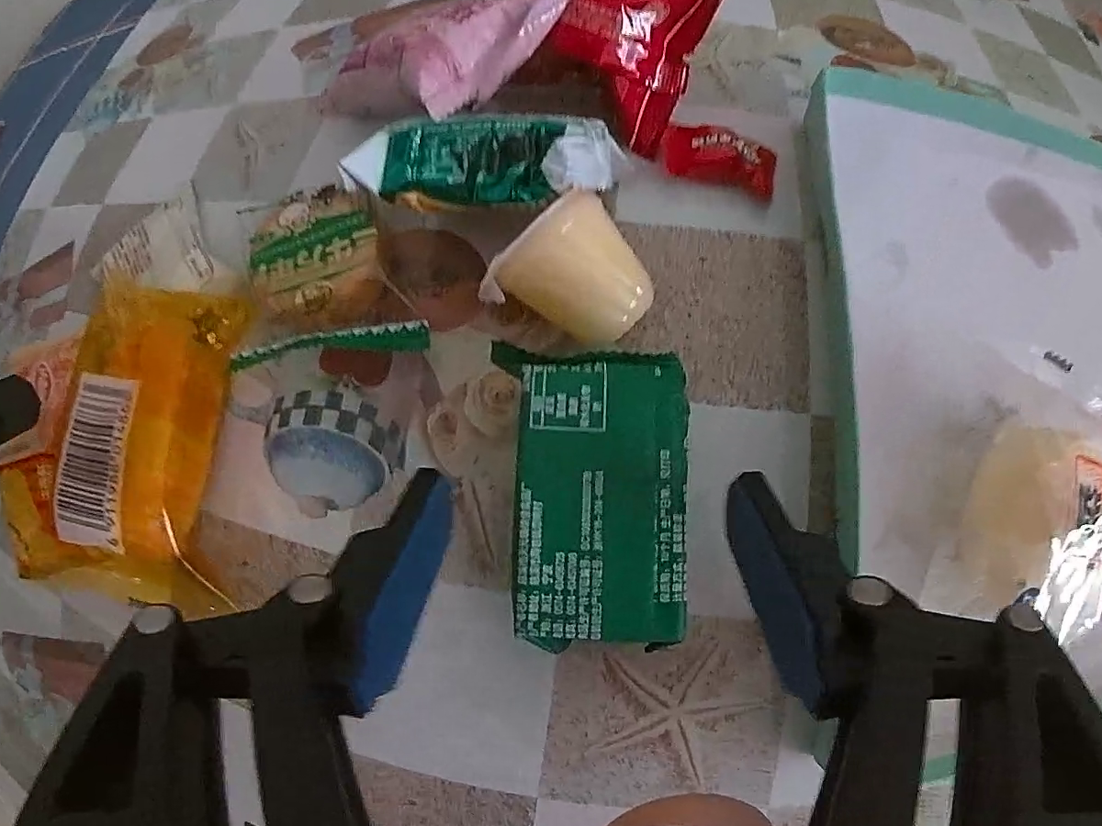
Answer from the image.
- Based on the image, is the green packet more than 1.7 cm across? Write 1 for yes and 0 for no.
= 1
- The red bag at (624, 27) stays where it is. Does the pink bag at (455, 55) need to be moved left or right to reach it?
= right
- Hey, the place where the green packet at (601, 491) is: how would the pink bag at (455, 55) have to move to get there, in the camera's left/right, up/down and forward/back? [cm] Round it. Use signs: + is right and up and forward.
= [+4, -12, -2]
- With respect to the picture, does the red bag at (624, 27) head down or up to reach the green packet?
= down
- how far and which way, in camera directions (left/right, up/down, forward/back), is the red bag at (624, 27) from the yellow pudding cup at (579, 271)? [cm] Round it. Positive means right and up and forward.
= [+1, +9, +2]
